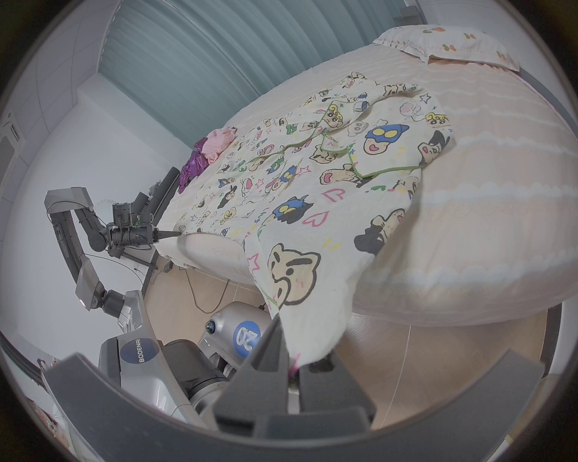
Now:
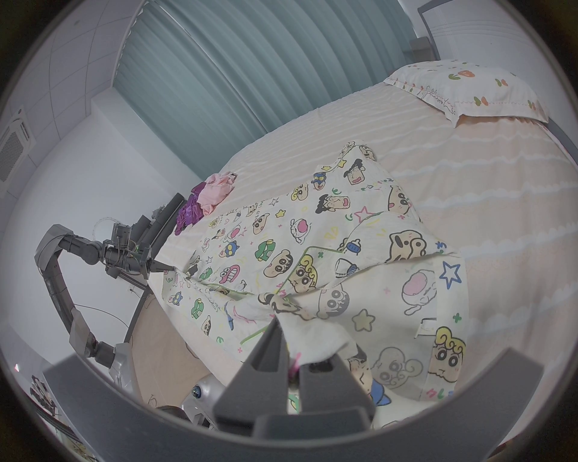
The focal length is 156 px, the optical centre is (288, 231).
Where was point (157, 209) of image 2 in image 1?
[154, 185]
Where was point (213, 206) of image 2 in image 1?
[218, 153]
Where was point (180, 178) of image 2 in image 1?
[174, 151]
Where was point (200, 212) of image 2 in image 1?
[205, 162]
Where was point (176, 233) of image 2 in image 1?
[180, 191]
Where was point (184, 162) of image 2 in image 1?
[176, 136]
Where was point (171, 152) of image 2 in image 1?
[163, 127]
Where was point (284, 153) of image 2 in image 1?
[283, 100]
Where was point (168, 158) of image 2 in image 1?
[160, 134]
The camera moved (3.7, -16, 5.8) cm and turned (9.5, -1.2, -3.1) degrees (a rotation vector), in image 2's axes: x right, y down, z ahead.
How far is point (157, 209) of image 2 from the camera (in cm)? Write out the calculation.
Same point in image 1: (154, 185)
Lens distortion: too large to triangulate
Depth ≈ 202.7 cm
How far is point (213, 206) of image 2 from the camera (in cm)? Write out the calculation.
Same point in image 1: (218, 153)
Lens distortion: too large to triangulate
Depth ≈ 68.3 cm
